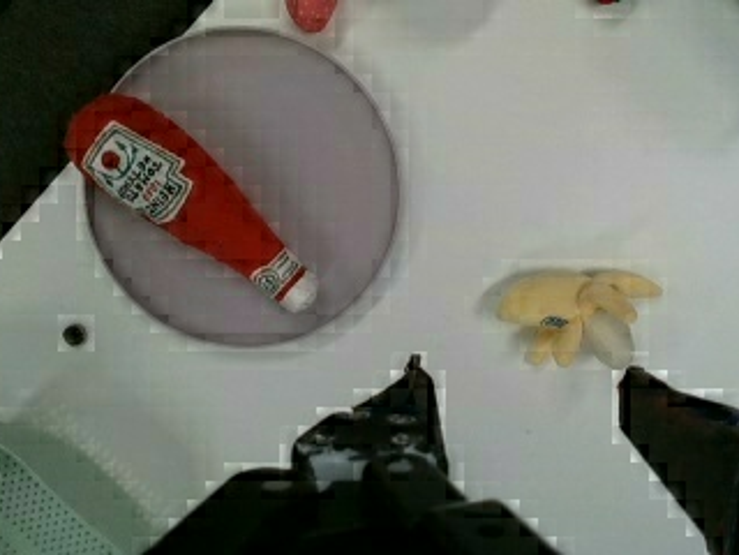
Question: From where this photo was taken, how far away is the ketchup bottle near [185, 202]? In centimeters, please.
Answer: Roughly 50.7 cm

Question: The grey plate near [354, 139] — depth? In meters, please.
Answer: Roughly 0.571 m

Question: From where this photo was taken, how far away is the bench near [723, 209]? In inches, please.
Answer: Roughly 23.1 in

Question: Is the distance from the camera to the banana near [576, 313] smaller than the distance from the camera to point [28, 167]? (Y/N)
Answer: Y

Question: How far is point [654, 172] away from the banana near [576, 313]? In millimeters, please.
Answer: Roughly 140 mm

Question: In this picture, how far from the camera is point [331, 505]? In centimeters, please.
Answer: Roughly 10.9 cm

